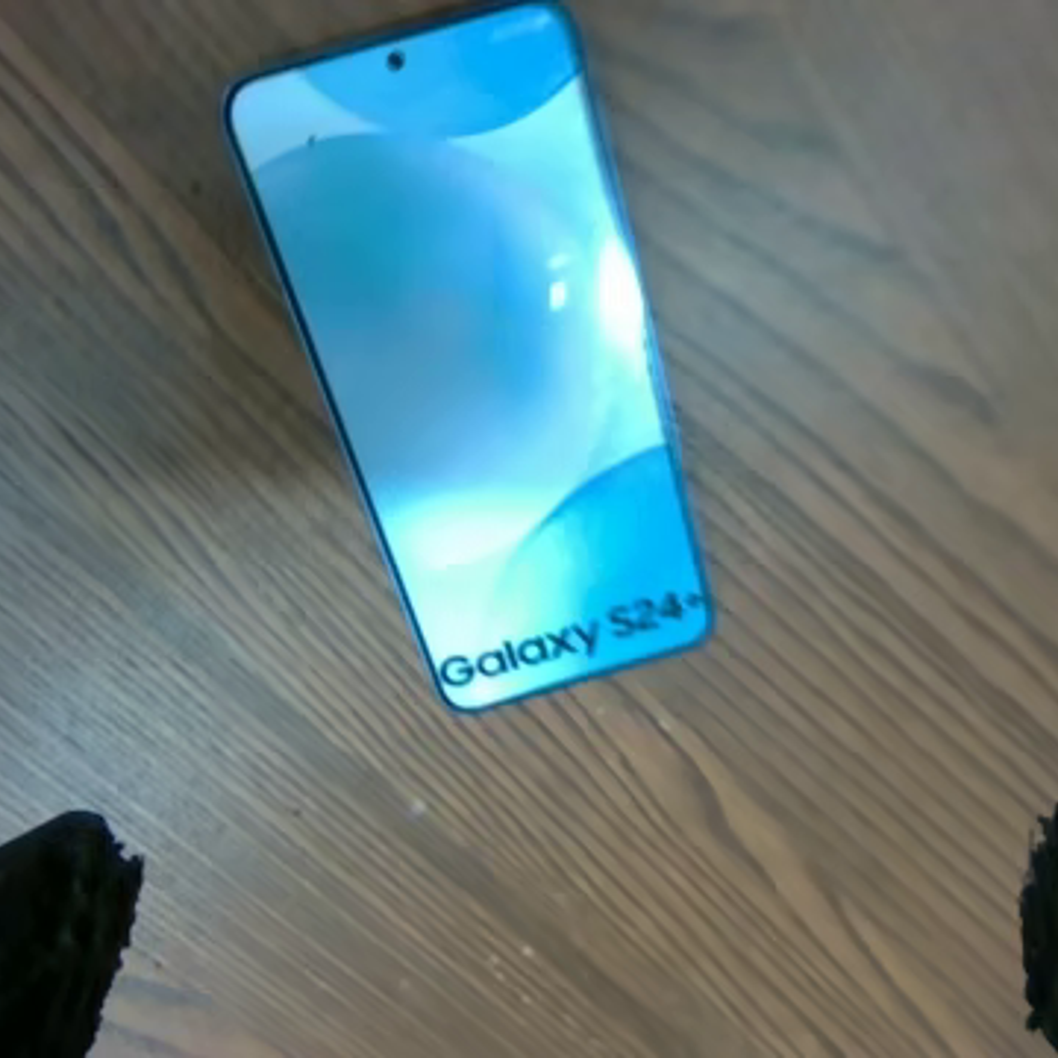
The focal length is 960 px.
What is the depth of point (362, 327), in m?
0.209
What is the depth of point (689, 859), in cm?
28.9
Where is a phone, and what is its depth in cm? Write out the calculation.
Location: (421, 148)
Edge pixels: (326, 403), (647, 308)
Apparent size = √((647 - 326)² + (403 - 308)²) = 335 px
Physical size ≈ 7.5 cm
Depth = focal length · physical size / apparent size = 960 · 7.5 / 335 = 21.5 cm
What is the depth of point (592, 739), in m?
0.268
